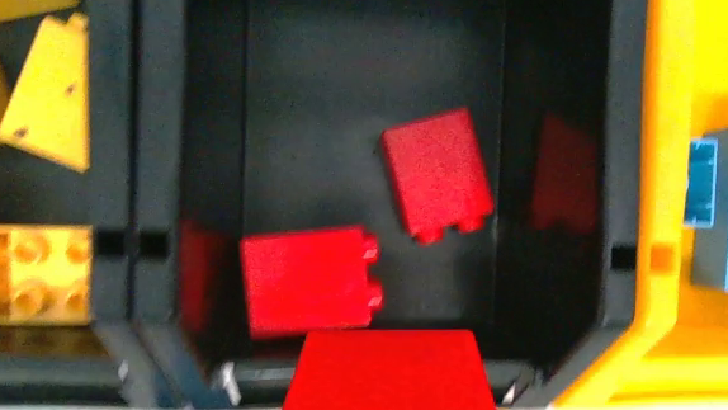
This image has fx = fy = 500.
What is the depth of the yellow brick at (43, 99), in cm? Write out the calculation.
True size ≈ 4.0 cm
Opposite edges: (43, 22), (43, 156)
Size in pixels = 156 - 22 = 134 px
Distance from the camera = focal length × true size / size in pixels = 500 × 4.0 / 134 = 14.9 cm
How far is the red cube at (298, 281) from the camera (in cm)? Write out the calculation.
True size ≈ 3.9 cm
Opposite edges: (245, 288), (367, 274)
Size in pixels = √((367 - 245)² + (288 - 274)²) = 123 px
Distance from the camera = focal length × true size / size in pixels = 500 × 3.9 / 123 = 15.9 cm
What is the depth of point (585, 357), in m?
0.138
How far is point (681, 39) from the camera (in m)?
0.120
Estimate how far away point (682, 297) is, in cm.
20.5
